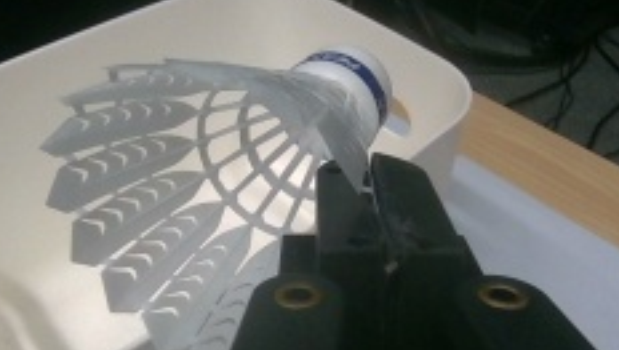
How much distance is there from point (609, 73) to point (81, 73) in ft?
5.129

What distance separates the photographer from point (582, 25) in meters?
1.531

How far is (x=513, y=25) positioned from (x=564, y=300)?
1.344m

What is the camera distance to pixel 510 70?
62.15 inches

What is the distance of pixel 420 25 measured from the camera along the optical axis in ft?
5.036

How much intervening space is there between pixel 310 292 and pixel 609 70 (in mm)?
1714

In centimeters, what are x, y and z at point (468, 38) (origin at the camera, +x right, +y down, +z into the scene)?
(44.0, -37.7, 160.5)

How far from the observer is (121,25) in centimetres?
31.2

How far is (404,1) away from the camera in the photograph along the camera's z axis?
1.543 meters

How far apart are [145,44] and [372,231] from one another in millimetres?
273

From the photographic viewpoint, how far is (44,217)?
0.346m

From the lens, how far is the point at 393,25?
5.308 ft

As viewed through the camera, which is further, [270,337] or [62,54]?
[62,54]

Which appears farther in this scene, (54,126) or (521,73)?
(521,73)

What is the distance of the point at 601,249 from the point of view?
1.234 feet

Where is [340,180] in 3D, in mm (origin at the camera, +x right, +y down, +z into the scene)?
(6, 1, 114)

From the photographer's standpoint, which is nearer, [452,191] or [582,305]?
[582,305]
